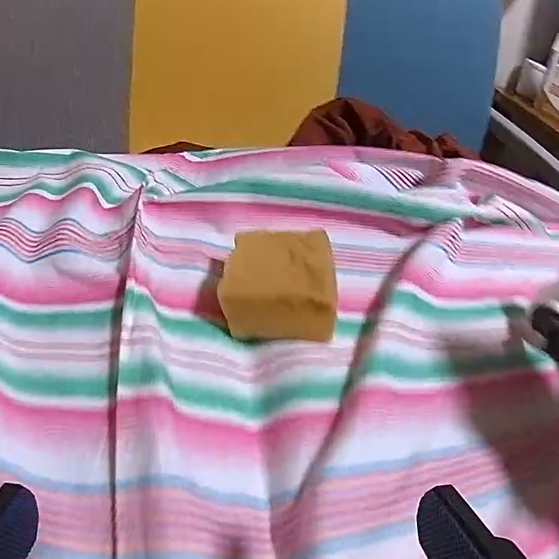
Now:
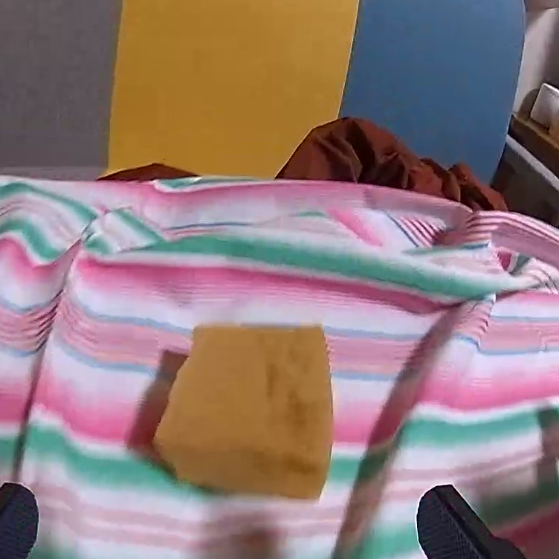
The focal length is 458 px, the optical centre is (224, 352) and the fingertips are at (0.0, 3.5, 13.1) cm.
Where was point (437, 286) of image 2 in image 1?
[413, 211]
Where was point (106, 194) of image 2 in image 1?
[148, 162]
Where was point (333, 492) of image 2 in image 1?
[342, 339]
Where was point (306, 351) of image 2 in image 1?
[314, 243]
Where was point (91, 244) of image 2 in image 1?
[148, 190]
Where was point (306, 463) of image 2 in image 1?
[320, 302]
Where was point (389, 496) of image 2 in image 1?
[383, 335]
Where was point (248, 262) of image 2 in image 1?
[268, 197]
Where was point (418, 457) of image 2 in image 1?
[404, 317]
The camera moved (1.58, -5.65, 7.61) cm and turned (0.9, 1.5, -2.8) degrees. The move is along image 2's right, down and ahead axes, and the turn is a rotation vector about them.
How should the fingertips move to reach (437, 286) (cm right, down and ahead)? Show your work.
Same point in image 1: (413, 211)
Lens distortion: too large to triangulate
Depth by eye ≈ 24.5 cm
Right of the camera ≈ 12.4 cm
Down from the camera ≈ -3.9 cm
From the fingertips = (right, down, depth) - fingertips = (12.4, -3.9, 24.5) - (0.0, 3.5, 13.1) = (12.4, -7.4, 11.4) cm
Between the fingers? no
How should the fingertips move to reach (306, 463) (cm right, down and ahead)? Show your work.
Same point in image 1: (320, 302)
Lens distortion: small
With the camera's turn undone = (320, 302) rotated by (-0.9, -1.5, 2.8) degrees = (310, 314)
Parallax in y = 314 - 463 = -149 px
Pixels from centre = 314 - 352 = -38 px
Depth = (focal length * move down - pixels from centre * move ahead) / parallax = (458 * (-5.65) - (-38) * 7.61) / (-149) = (-2587.7 - (-289.18)) / (-149) = -2298.52 / (-149) = 15.4 cm
Right of the camera ≈ 2.8 cm
Down from the camera ≈ 3.9 cm
From the fingertips = (right, down, depth) - fingertips = (2.8, 3.9, 15.4) - (0.0, 3.5, 13.1) = (2.8, 0.4, 2.3) cm
Between the fingers? no
